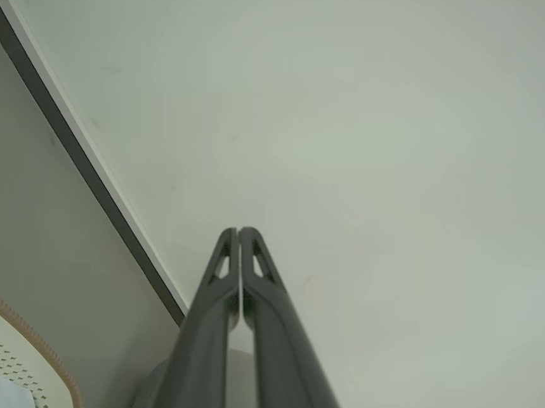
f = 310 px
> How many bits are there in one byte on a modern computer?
Eight bits
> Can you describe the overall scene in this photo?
A dark grey gripper points up from the bottom of the view against a large, plain, pale surface. A dark diagonal strip separates that surface from a greyer area on the left. Part of a pale object with small holes and a tan rim shows in the lower left corner.
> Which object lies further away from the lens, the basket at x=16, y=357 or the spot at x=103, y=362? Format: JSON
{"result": "spot at x=103, y=362"}
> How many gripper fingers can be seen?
There are two gripper fingers.
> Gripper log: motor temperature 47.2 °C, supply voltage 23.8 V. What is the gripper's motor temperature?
47.2 °C
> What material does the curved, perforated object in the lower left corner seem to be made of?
Plastic, by the look of it
